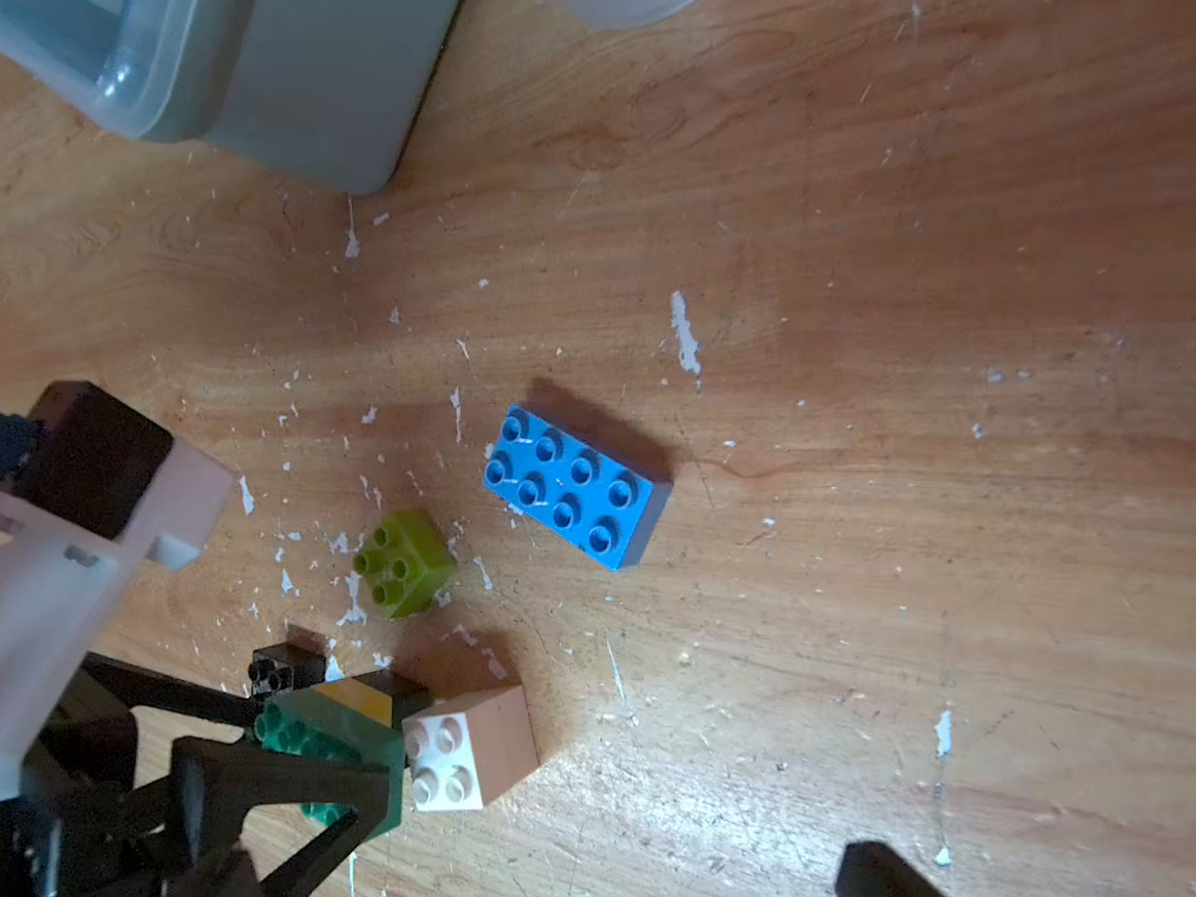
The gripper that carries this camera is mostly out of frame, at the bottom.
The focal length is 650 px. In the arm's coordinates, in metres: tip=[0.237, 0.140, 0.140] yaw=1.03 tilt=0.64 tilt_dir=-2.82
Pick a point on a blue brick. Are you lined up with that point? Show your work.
Blue brick: pixel (563, 485)
Going straight down, the gripper lands at: (750, 662)
Gap right in the image ≈ -0.060 m
Gap up in the image ≈ 0.051 m
Image right, in the arm's axes = (cos(yaw), sin(yaw)) = (cos(1.03), sin(1.03)) = (0.515, 0.857)
Image up, in the arm's axes = (-sin(yaw), cos(yaw)) = (-0.857, 0.515)
Move = gap right × image right + gap up × image up = -0.060 × (0.515, 0.857) + 0.051 × (-0.857, 0.515) = (-0.075, -0.025) m
Goal = tip + move = (0.237, 0.140) + (-0.075, -0.025) = (0.162, 0.115) m
Length of the move = √((-0.075)² + (-0.025)²) = 0.079 m
Lined up (within 0.02 m)? 0.079 ≥ 0.02, so no
